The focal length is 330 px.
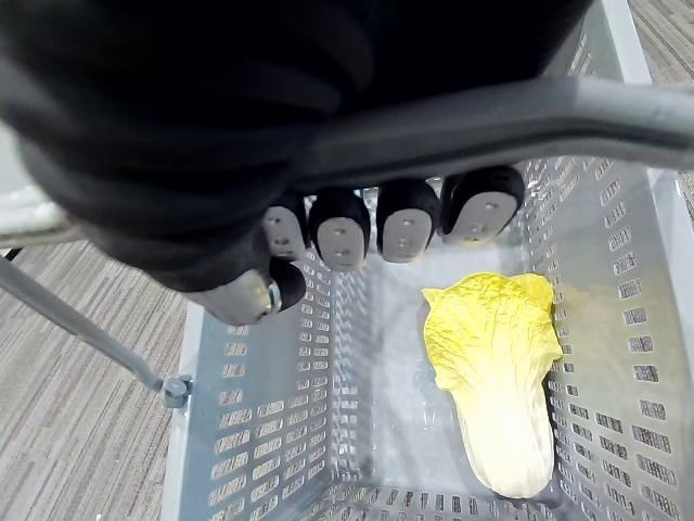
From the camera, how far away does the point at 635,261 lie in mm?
140

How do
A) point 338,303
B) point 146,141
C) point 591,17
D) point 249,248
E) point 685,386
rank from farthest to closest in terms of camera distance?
point 338,303, point 591,17, point 685,386, point 249,248, point 146,141

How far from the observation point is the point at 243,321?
0.322 feet

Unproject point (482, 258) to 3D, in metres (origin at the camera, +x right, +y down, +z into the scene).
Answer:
(0.145, -0.014, 0.333)

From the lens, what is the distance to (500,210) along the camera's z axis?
84 millimetres

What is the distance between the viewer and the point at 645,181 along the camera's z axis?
131 mm

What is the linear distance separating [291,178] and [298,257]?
0.037 m

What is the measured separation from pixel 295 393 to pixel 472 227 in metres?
0.235

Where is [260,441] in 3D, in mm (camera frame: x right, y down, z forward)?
(-55, 118, 230)

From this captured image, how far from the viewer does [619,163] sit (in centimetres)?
15.1

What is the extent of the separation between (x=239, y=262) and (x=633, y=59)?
194mm

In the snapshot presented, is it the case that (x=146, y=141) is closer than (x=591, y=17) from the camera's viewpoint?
Yes

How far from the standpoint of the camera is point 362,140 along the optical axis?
64mm

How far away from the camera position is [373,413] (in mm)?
334

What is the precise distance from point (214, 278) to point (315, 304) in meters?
0.262

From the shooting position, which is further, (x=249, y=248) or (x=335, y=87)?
(x=249, y=248)

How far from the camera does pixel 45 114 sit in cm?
4.3

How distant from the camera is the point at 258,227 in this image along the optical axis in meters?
0.076

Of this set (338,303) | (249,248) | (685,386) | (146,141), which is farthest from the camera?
(338,303)

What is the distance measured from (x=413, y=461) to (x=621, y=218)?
0.264 m

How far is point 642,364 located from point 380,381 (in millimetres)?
233

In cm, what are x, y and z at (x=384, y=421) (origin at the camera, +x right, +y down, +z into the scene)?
(4.5, 15.0, 32.9)
